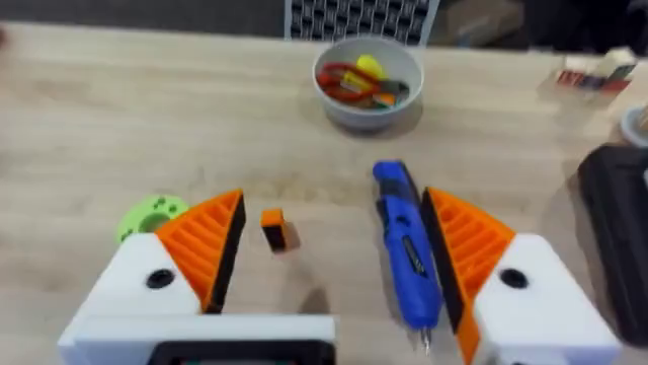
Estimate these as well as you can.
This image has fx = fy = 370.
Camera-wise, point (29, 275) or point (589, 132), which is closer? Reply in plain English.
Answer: The nearer to the camera, of point (29, 275) and point (589, 132), is point (29, 275).
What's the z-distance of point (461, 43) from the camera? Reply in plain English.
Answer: The distance from the camera to point (461, 43) is 184.4 centimeters.
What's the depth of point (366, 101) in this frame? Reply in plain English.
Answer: Measured from the camera, point (366, 101) is 51.5 centimeters away.
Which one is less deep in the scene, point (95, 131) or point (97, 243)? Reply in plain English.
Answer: Out of point (95, 131) and point (97, 243), closest to the camera is point (97, 243).
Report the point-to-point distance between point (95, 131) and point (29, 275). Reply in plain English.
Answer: distance from point (95, 131) to point (29, 275) is roughly 20.9 centimeters
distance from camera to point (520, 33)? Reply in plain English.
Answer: The camera is separated from point (520, 33) by 202.2 centimeters.
